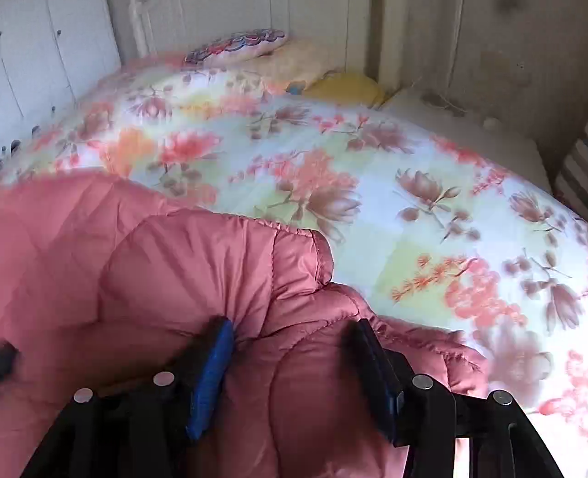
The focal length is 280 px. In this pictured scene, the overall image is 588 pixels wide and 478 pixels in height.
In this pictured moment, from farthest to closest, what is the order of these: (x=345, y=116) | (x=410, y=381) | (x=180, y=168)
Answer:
(x=345, y=116) > (x=180, y=168) > (x=410, y=381)

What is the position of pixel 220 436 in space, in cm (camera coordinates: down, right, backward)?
(6.5, -2.5, -7.5)

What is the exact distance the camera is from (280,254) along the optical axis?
128 millimetres

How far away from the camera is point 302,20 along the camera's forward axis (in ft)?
2.77

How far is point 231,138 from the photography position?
1.061ft

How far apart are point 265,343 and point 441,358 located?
0.248 ft

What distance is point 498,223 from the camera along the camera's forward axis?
0.23 metres

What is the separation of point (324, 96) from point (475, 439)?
0.88m

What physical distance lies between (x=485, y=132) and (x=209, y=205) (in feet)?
2.68

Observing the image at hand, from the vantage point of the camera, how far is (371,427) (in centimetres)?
7.5

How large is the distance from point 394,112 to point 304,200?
63.2 centimetres

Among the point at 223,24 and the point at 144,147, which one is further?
the point at 223,24

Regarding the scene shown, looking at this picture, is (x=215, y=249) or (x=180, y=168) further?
(x=180, y=168)

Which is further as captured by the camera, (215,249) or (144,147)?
(144,147)

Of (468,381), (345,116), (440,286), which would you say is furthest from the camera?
(345,116)

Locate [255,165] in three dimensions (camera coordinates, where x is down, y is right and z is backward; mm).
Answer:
(-77, -40, -286)

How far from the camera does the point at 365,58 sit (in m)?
0.86

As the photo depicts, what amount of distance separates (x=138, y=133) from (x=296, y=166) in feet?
0.73

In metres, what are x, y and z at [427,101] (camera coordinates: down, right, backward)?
(-0.448, 0.426, -0.759)

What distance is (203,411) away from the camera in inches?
2.59

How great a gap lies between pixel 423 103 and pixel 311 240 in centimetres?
85.9

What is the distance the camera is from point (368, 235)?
0.22 meters

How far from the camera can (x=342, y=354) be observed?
0.10m
